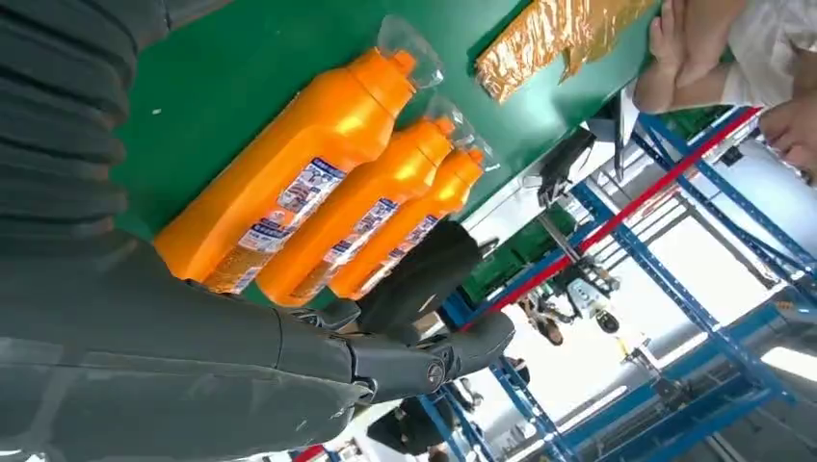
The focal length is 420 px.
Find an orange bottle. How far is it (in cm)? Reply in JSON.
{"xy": [392, 178], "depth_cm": 42.1}
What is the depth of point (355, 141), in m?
0.315
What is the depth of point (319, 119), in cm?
30.3
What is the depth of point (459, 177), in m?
0.535
